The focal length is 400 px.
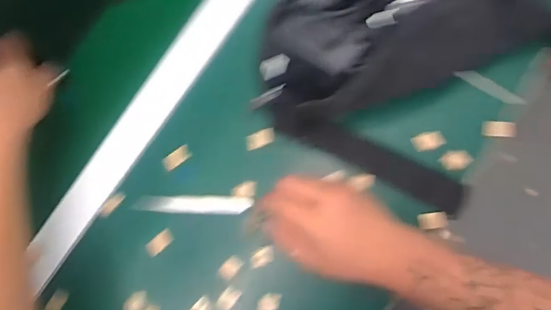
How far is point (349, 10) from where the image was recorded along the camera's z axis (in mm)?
363

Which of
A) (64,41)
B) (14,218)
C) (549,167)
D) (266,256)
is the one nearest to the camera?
(14,218)

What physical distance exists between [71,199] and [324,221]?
27.7 cm

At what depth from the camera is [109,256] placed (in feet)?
1.37

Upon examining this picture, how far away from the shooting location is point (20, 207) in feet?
1.16

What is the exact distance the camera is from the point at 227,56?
0.43 meters

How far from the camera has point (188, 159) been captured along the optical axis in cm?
43.5

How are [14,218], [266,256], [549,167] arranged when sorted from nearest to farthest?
[14,218], [266,256], [549,167]

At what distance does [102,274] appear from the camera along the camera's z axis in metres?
0.42

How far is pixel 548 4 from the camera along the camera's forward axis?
0.39 metres

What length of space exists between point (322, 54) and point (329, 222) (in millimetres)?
143

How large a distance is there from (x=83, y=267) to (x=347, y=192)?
284mm

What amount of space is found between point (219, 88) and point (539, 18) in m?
0.32

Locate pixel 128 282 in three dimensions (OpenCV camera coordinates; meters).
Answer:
(-0.152, 0.132, 0.414)

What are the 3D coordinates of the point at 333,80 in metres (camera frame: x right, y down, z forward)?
(0.050, -0.064, 0.349)

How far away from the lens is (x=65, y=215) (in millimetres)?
433

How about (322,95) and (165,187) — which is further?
(165,187)

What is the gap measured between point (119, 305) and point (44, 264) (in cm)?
9.3

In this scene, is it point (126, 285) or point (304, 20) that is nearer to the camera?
point (304, 20)

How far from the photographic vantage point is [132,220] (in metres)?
0.42

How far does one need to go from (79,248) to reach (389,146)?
1.126 ft

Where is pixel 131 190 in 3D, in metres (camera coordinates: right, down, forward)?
(-0.153, 0.038, 0.428)

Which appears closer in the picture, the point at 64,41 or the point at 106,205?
the point at 106,205
